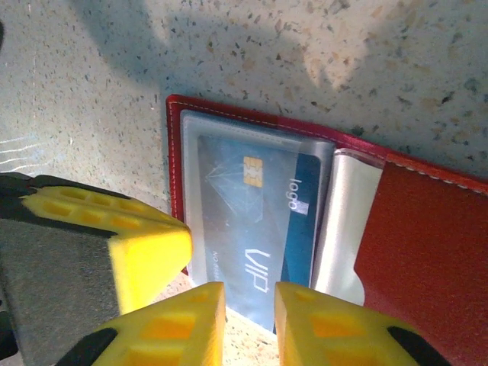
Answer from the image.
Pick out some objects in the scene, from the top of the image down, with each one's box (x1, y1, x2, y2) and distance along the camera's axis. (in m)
1. red leather wallet: [166, 95, 488, 364]; 0.086 m
2. blue plastic card: [184, 115, 333, 331]; 0.115 m

